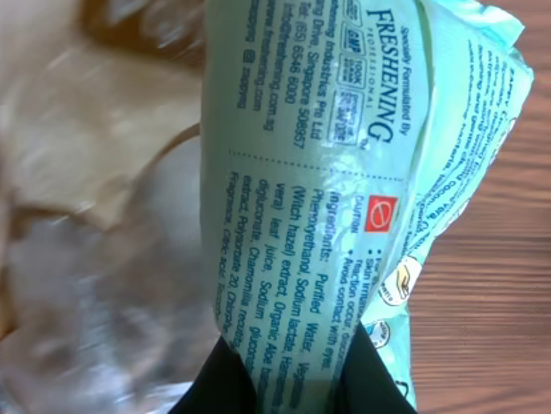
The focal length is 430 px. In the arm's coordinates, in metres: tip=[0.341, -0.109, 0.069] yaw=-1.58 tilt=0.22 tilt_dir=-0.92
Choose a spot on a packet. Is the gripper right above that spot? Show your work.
Packet: at (369, 75)
Where the gripper would land: (251, 200)
Error right in the picture ≈ 0.009 m
Error up in the picture ≈ 0.056 m
Picture right, in the arm's axes = (cos(yaw), sin(yaw)) = (cos(-1.58), sin(-1.58)) = (-0.009, -1.000)
Picture up, in the arm's axes = (-sin(yaw), cos(yaw)) = (1.000, -0.009)
Move = error right · picture right + error up · picture up = 0.009 · (-0.009, -1.000) + 0.056 · (1.000, -0.009) = (0.056, -0.010) m
New position = tip + move = (0.341, -0.109) + (0.056, -0.010) = (0.397, -0.119) m
Distance to move = √(0.056² + (-0.010)²) = 0.057 m
Lined up (within 0.02 m)? 0.057 ≥ 0.02, so no
